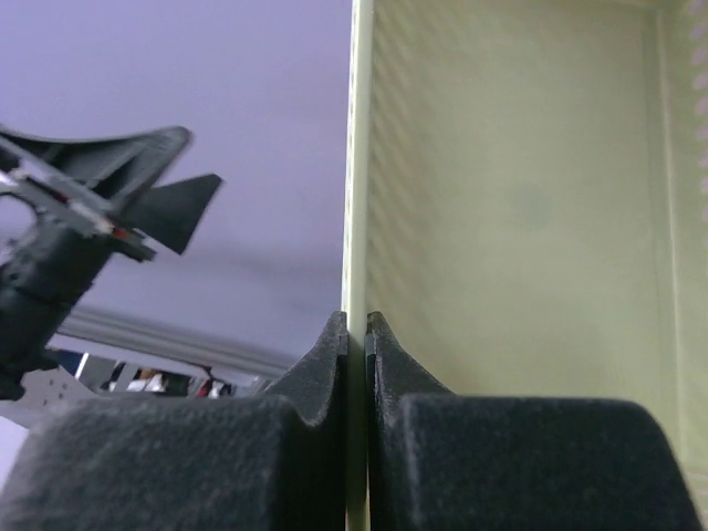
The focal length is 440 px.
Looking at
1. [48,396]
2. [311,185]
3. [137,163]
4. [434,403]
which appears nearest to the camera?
[434,403]

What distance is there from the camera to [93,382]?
1190 millimetres

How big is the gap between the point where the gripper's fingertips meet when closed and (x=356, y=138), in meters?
0.060

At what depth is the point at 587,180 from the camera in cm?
22.8

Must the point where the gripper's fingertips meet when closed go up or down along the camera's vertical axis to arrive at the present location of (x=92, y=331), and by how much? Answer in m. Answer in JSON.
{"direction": "down", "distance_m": 0.084}

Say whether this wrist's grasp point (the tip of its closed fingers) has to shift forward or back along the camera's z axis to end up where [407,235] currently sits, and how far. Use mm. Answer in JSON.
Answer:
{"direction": "forward", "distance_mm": 59}

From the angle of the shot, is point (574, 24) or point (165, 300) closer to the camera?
point (574, 24)

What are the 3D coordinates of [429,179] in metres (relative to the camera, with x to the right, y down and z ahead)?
(0.034, -0.045, 0.214)

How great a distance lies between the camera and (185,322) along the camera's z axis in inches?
31.06

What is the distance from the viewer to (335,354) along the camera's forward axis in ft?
0.330

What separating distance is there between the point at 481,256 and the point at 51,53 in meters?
0.515

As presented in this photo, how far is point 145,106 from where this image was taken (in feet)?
1.704

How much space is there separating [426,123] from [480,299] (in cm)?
9.1

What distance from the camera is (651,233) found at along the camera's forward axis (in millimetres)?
230

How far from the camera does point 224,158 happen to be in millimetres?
590

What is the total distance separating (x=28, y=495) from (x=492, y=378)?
201 mm

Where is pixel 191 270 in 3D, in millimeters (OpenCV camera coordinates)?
(-277, -1, 710)

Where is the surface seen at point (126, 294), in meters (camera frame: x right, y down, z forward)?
(-0.391, 0.039, 0.719)

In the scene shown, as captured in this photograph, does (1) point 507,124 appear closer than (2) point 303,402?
No

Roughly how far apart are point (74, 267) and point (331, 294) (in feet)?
1.720

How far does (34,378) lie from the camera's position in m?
0.387

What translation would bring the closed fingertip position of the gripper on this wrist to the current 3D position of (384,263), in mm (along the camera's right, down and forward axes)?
(12, -19, 55)

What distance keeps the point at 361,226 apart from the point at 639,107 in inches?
7.74

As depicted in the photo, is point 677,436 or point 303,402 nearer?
point 303,402

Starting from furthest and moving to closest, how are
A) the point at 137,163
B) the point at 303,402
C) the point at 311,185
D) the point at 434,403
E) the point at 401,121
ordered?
the point at 311,185 → the point at 137,163 → the point at 401,121 → the point at 303,402 → the point at 434,403

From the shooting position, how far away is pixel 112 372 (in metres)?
1.206

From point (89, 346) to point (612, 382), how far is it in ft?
2.593
